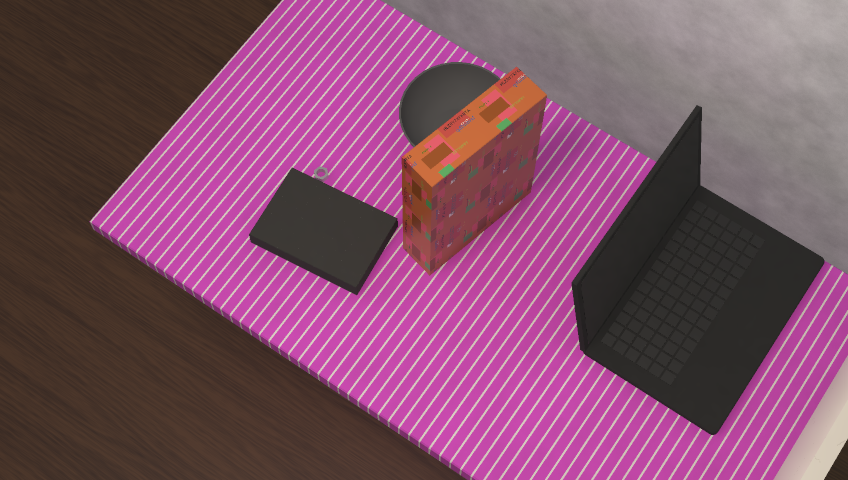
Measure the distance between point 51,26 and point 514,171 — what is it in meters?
1.434

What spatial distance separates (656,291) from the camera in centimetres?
199.4

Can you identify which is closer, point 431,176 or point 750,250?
point 431,176

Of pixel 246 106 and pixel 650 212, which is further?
pixel 246 106

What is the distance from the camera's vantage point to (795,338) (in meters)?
1.980

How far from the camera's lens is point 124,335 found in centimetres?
271.7

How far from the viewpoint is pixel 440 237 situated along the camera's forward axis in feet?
6.316

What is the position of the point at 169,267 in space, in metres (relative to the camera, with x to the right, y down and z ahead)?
(-0.359, 0.039, 2.018)

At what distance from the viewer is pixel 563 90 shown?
7.781 feet

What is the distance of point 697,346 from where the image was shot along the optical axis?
1.962 meters

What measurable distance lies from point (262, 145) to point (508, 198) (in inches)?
14.76

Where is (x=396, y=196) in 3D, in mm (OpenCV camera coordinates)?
(-40, -63, 2067)

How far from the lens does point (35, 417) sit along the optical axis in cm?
264.9

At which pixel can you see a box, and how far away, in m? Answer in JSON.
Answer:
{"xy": [471, 170], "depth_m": 1.819}

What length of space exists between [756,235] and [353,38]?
2.195 ft

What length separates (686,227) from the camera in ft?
6.676

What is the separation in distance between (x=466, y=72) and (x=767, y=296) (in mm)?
541

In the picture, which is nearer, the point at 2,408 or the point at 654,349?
the point at 654,349
